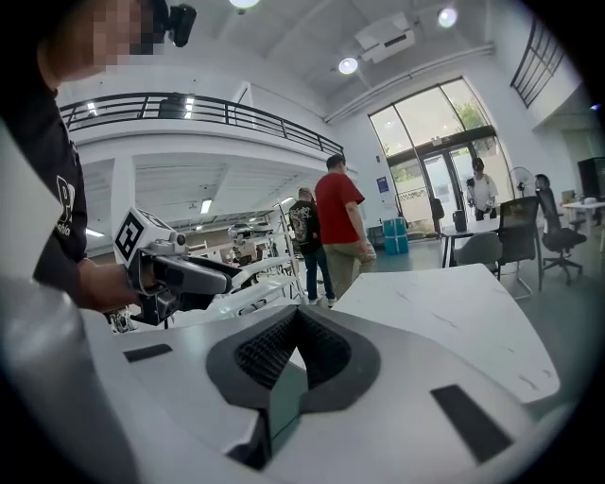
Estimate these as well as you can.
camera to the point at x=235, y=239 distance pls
Maybe 1839 mm.

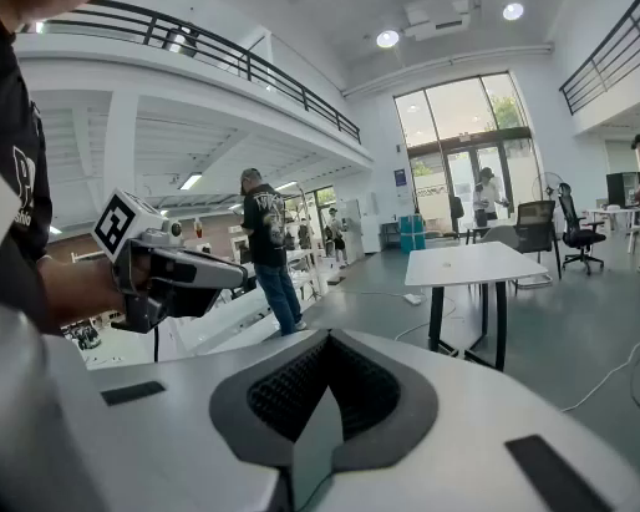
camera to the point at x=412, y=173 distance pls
Maybe 4575 mm.

